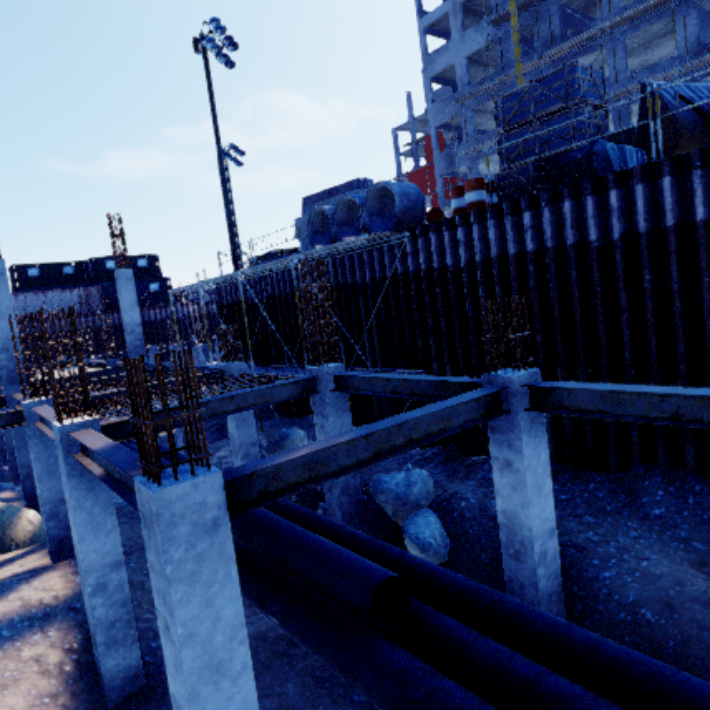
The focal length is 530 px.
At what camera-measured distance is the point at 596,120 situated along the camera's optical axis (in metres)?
11.7

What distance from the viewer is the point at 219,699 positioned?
193 inches

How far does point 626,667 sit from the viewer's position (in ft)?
18.4

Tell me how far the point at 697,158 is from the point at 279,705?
11352 mm

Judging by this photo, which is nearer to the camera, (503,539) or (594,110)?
(503,539)

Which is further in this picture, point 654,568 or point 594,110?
point 594,110

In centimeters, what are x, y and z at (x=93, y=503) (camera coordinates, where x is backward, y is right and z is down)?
(-887, -424, 241)

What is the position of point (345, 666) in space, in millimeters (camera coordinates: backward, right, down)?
(-6606, -96, 3795)

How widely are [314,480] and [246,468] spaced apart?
82 centimetres

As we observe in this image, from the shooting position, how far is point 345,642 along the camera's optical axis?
267 inches

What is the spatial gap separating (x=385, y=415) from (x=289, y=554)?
928 centimetres

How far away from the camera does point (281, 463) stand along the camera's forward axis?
5398 mm

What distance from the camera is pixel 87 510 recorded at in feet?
28.9

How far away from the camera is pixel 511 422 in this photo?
766 cm

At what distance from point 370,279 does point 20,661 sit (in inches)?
483

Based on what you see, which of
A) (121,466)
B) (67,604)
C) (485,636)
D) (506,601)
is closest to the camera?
(121,466)

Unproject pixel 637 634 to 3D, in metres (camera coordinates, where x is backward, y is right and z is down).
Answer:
(-7.51, 4.03, 3.96)

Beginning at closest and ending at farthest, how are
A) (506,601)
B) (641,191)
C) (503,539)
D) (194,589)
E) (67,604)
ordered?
(194,589) → (506,601) → (503,539) → (641,191) → (67,604)

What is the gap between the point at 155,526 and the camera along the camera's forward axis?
4666mm

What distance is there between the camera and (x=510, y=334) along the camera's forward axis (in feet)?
24.6

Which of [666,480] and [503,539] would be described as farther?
[666,480]

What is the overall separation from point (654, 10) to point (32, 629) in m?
39.1

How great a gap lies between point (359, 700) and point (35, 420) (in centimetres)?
960
